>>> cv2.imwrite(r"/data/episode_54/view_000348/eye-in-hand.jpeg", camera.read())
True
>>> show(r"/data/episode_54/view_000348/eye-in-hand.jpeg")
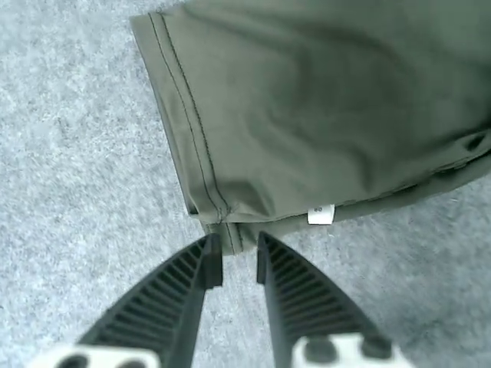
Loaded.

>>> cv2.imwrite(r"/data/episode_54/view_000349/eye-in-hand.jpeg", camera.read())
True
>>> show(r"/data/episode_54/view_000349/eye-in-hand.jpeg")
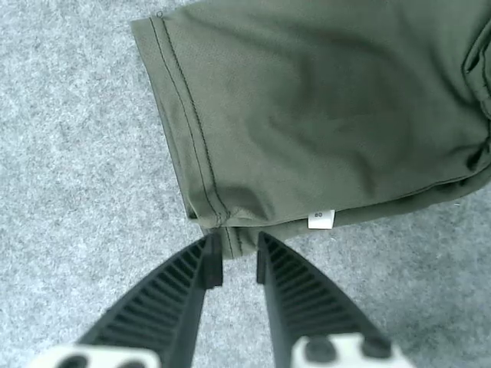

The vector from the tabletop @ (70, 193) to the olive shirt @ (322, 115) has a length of 7 inches.
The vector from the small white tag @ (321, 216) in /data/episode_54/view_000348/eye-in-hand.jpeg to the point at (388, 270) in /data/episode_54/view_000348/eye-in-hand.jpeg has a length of 2 inches.
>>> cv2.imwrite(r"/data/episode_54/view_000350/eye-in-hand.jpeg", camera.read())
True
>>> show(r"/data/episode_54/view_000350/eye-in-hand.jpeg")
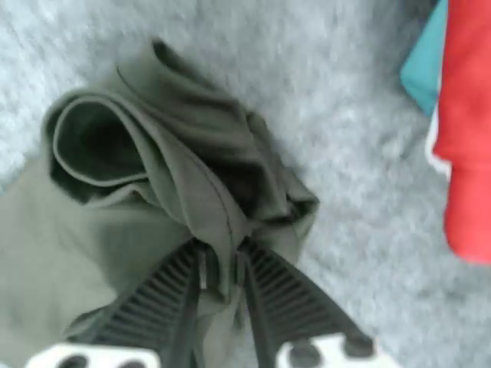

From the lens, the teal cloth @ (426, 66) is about 6 inches away.
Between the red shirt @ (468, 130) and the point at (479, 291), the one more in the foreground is the red shirt @ (468, 130).
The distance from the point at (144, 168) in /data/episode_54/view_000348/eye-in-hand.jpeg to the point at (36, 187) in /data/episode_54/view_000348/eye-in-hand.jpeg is 3 inches.
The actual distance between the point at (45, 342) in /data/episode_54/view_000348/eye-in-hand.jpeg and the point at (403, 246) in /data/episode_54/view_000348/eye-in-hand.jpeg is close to 10 inches.
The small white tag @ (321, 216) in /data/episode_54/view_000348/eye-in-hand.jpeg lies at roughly 9 inches from the camera.
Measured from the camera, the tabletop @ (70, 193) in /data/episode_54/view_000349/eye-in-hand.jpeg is 10 inches away.
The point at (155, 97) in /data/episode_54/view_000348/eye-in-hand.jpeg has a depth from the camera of 9 inches.
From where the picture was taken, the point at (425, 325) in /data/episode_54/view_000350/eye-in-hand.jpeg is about 7 inches away.
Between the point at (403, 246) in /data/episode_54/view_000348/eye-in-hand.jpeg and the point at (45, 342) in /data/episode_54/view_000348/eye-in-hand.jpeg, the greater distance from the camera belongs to the point at (45, 342) in /data/episode_54/view_000348/eye-in-hand.jpeg.
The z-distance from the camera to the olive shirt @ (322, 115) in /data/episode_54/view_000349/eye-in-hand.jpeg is 9 inches.
